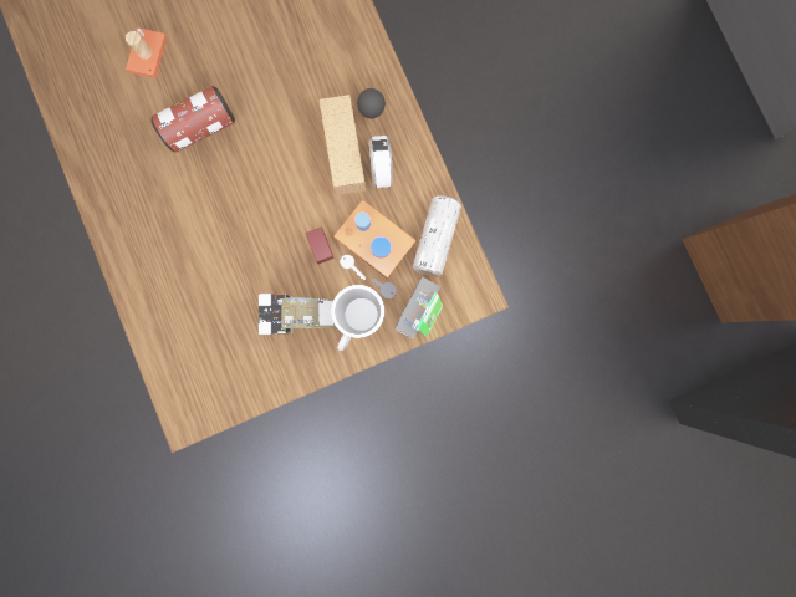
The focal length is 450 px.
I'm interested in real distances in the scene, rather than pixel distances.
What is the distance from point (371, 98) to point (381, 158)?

around 5 in

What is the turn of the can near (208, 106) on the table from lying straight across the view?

around 29°

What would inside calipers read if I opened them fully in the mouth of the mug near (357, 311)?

around 3 in

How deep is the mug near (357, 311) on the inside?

around 4 in

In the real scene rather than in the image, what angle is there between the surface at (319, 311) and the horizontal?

around 52°

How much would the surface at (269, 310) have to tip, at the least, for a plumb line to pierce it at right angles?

around 0°

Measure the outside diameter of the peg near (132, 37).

around 1 in

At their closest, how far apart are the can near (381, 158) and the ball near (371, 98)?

around 2 in

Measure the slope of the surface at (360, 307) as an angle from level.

around 0°

